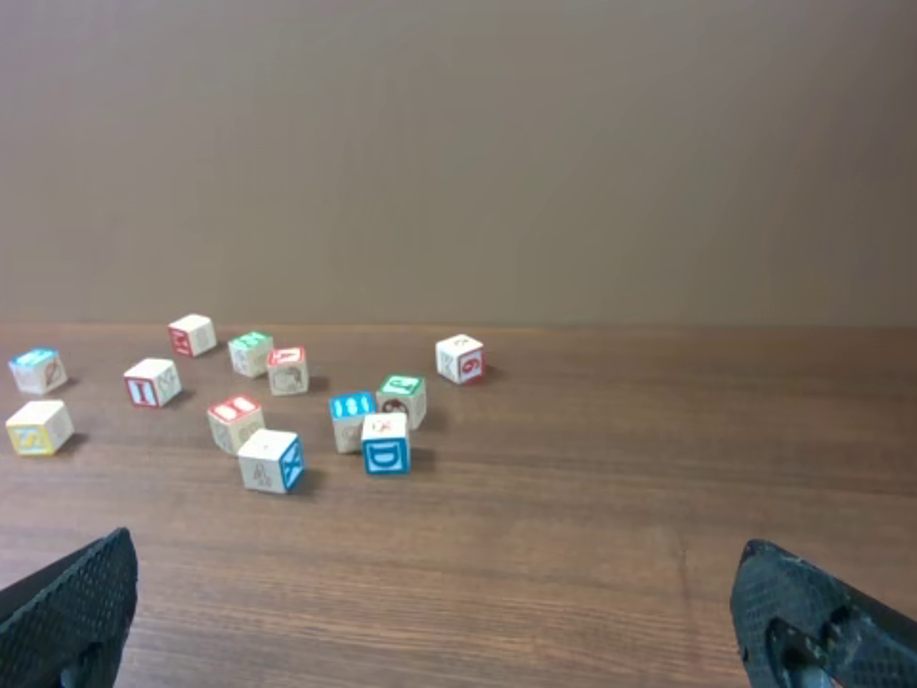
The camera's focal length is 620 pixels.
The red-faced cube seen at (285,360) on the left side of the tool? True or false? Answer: true
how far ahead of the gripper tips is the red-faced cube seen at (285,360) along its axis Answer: 0.393 meters
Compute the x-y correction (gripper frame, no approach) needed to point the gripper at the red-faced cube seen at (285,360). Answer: left: 0.128 meters and down: 0.158 meters
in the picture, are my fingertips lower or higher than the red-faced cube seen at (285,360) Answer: lower
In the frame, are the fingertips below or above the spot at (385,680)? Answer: above
